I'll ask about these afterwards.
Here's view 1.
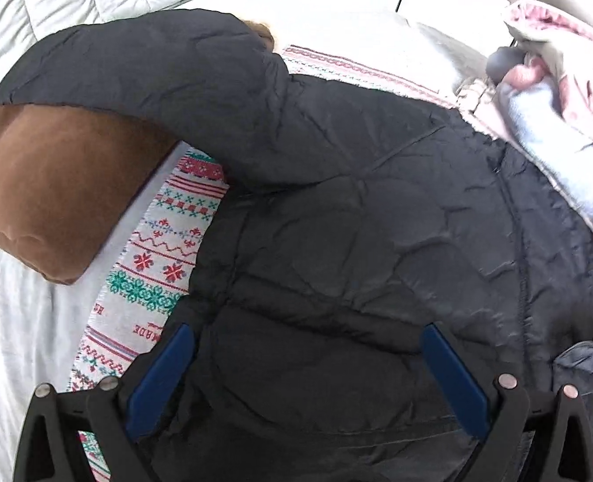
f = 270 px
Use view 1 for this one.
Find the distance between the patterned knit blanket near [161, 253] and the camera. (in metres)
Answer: ~0.187 metres.
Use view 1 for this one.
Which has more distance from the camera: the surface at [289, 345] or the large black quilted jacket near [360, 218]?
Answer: The large black quilted jacket near [360, 218].
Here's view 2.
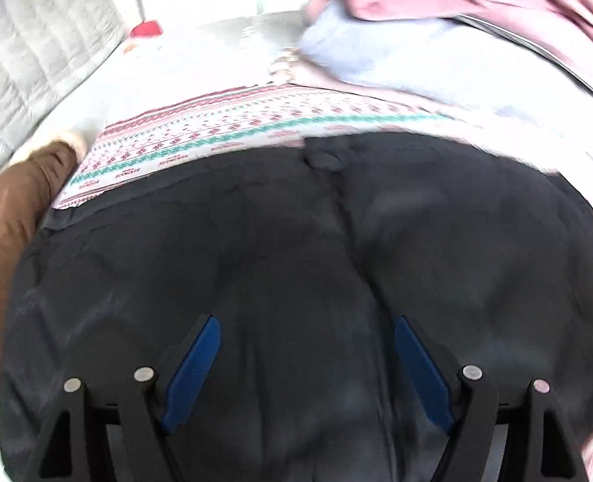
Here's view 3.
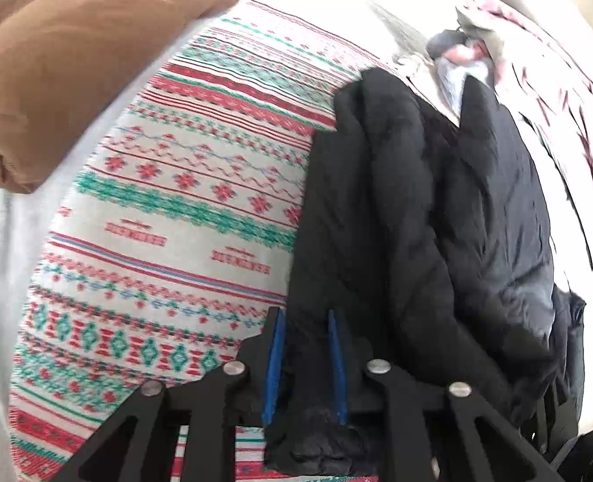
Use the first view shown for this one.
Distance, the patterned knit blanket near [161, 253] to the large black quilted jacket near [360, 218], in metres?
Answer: ~0.152 metres.
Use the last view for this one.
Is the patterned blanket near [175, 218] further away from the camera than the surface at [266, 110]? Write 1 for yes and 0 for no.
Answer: 0
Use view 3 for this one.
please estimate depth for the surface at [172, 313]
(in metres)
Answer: ~0.144 metres.
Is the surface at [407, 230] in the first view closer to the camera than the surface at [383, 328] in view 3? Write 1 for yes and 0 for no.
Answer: 0
